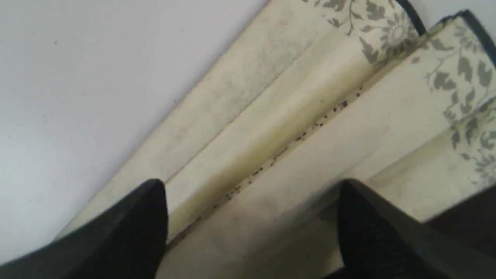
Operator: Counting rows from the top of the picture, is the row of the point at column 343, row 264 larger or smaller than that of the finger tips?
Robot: The row number is larger for the point at column 343, row 264.
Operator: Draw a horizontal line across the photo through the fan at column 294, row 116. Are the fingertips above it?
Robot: No.
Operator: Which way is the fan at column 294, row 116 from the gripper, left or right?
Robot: Going by the photo, right.
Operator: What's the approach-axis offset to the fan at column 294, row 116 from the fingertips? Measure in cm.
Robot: 2.2 centimetres in the pointing direction.
